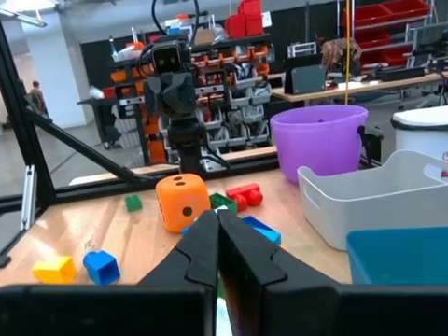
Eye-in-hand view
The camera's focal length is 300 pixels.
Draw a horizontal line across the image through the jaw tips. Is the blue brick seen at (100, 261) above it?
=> No
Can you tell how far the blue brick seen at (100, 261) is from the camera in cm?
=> 42.2 cm
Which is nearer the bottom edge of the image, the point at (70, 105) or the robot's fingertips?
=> The robot's fingertips
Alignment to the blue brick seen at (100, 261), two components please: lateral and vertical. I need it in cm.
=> Left 13.0 cm, down 21.3 cm
